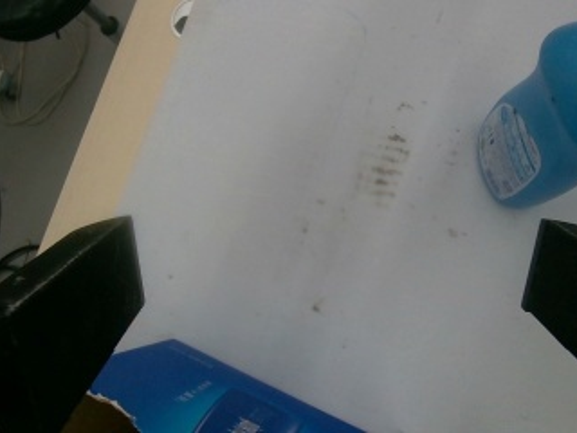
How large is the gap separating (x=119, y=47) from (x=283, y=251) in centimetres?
33.0

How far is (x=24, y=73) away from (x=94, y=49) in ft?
0.89

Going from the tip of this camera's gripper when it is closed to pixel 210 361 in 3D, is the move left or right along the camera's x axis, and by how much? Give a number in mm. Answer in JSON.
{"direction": "left", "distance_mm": 85}

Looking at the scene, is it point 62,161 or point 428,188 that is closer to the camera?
point 428,188

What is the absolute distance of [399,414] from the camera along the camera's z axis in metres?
0.34

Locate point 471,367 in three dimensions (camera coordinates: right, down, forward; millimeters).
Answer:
(158, 130, 335)

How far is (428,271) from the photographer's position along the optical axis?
1.156 feet

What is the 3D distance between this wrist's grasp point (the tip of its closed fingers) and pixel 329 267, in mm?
264

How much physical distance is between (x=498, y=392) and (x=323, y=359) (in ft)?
0.49

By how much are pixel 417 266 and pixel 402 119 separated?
5.51 inches

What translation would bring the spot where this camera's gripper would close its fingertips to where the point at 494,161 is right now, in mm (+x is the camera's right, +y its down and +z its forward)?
(156, -51, 201)

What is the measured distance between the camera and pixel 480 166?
0.35m

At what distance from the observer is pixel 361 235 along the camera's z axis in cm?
36.9

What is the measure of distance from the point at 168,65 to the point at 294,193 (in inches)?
8.86

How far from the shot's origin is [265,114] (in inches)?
15.95

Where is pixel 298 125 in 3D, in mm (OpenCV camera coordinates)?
(10, -92, 396)

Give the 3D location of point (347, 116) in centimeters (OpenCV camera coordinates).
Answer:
(5.8, -9.9, 38.7)

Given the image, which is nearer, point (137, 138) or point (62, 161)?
point (137, 138)

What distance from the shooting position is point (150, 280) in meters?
0.41

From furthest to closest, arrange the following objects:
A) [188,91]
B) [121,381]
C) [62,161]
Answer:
[62,161]
[188,91]
[121,381]

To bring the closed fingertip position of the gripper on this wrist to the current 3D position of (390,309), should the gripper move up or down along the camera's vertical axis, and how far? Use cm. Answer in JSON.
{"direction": "down", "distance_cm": 7.8}

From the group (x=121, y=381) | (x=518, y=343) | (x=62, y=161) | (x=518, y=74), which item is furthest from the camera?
(x=62, y=161)

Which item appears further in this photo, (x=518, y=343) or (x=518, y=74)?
(x=518, y=74)

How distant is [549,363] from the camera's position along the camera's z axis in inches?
12.75

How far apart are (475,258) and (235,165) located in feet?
0.81

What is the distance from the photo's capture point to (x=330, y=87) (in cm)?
39.4

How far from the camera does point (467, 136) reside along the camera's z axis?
36.1 cm
